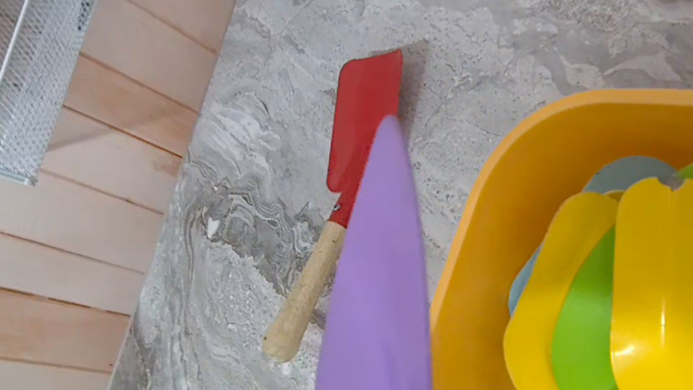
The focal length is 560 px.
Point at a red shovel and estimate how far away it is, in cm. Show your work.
Location: (368, 81)
Edges: (292, 358), (379, 55)
Size in pixels = √((379 − 292)² + (358 − 55)²) = 315 px
Actual size ≈ 19.8 cm
Depth = focal length × actual size ÷ size in pixels = 560 × 19.8 ÷ 315 = 35.2 cm
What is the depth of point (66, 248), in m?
0.605
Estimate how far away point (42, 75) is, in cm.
46.8
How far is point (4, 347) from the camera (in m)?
0.580
